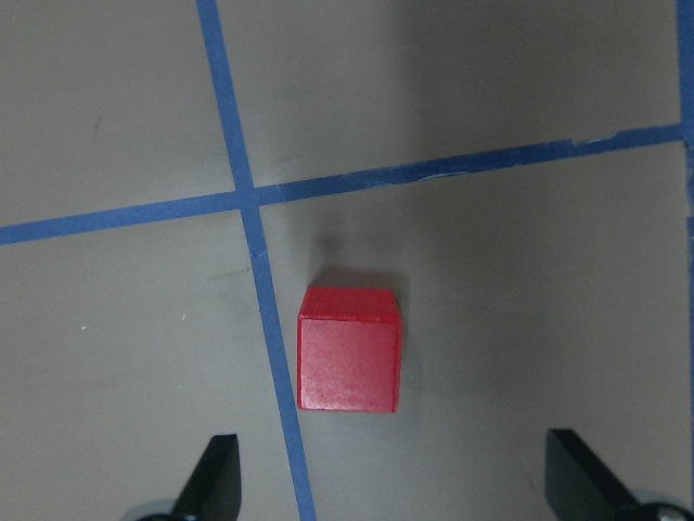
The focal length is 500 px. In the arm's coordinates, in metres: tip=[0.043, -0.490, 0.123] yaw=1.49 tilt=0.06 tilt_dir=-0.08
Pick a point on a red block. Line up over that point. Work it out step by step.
Red block: pixel (350, 326)
Where the gripper would land: (377, 355)
Error right in the picture ≈ -0.011 m
Error up in the picture ≈ 0.014 m
Picture right, in the arm's axes = (cos(yaw), sin(yaw)) = (cos(1.49), sin(1.49)) = (0.081, 0.997)
Picture up, in the arm's axes = (-sin(yaw), cos(yaw)) = (-0.997, 0.081)
Move = error right * picture right + error up * picture up = -0.011 * (0.081, 0.997) + 0.014 * (-0.997, 0.081) = (-0.015, -0.010) m
New position = tip + move = (0.043, -0.490) + (-0.015, -0.010) = (0.028, -0.500) m
Length of the move = sqrt((-0.015)^2 + (-0.010)^2) = 0.018 m
Lined up to begin with (within 0.02 m)? 0.018 < 0.02, so yes
